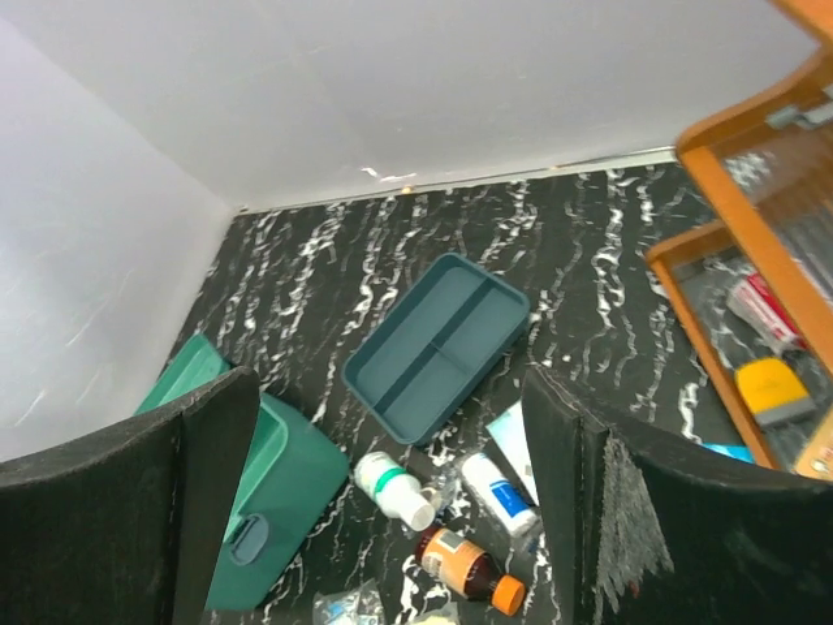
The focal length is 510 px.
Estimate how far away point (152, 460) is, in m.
0.086
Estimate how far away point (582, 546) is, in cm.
10.0
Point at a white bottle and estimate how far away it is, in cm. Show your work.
Location: (385, 482)
Endpoints: (380, 507), (410, 477)
Apparent span = sqrt((410 - 380)^2 + (507 - 477)^2) = 42 px
Physical span ≈ 4.2 cm
Depth = focal length * physical span / apparent span = 510 * 4.2 / 42 = 51.0 cm
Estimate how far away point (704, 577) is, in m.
0.063
